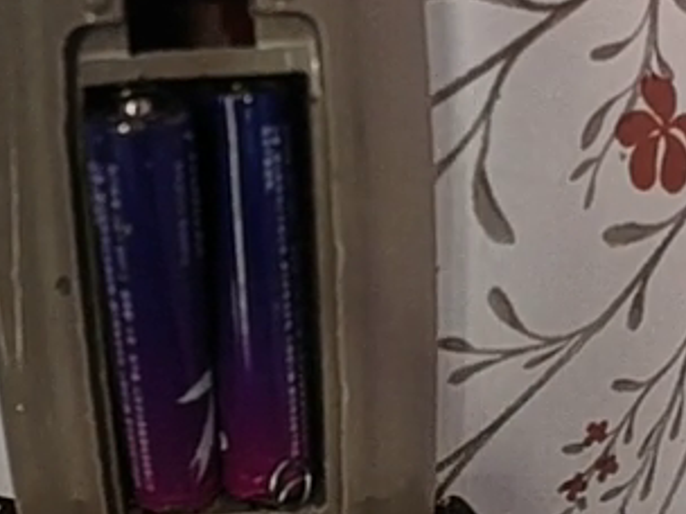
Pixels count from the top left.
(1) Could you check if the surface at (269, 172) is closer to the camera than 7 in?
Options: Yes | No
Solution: Yes
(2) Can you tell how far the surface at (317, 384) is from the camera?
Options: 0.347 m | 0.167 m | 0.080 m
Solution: 0.080 m
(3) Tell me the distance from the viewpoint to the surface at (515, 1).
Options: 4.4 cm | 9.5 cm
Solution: 9.5 cm
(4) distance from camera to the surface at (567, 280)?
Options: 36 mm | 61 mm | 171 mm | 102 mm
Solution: 102 mm
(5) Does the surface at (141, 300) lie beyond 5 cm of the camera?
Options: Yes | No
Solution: Yes
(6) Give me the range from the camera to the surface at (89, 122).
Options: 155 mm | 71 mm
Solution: 71 mm
